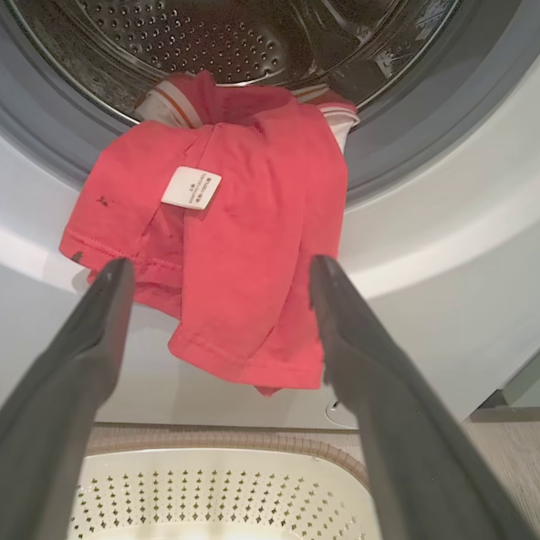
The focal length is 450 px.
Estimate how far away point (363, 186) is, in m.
0.290
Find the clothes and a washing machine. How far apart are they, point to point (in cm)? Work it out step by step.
Clothes: pixel (255, 212), depth ≈ 27.5 cm
Washing machine: pixel (520, 202), depth ≈ 28.9 cm
Difference in the image plane ≈ 17.3 cm
Depth difference = 28.9 - 27.5 = 1.4 cm
Distance = sqrt(difference in the image plane^2 + depth difference^2) = sqrt(17.3^2 + 1.4^2) = 17.4 cm
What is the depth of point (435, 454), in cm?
6.0
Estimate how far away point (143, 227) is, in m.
0.272
